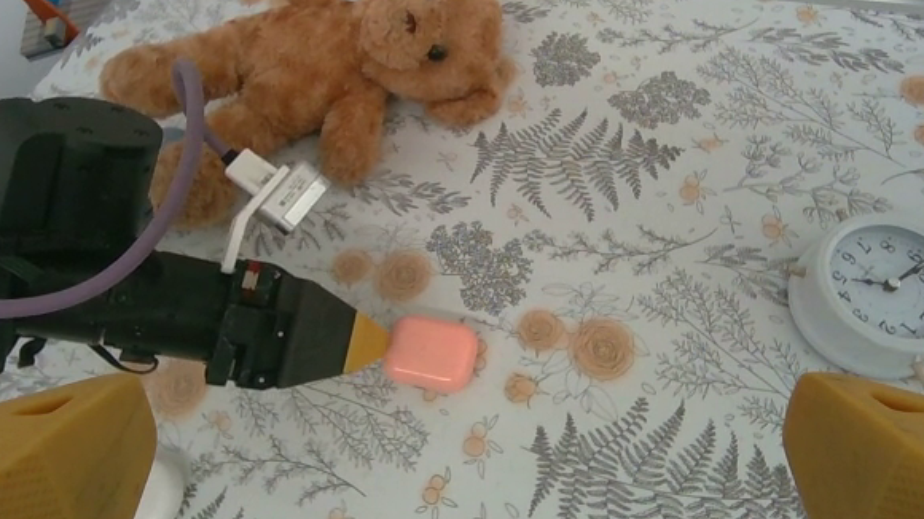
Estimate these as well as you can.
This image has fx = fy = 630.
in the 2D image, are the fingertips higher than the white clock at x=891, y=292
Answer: nope
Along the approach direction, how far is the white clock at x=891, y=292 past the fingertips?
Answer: 21.1 centimeters
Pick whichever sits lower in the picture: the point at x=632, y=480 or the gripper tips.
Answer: the point at x=632, y=480
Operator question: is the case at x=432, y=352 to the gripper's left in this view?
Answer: yep
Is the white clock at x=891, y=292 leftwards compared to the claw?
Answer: nope
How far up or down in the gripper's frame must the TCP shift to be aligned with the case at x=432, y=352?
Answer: 20.1 centimeters down
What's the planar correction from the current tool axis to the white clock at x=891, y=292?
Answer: 23.4 centimeters to the right, then 13.6 centimeters down
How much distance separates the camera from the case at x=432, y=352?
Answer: 39.5 centimeters
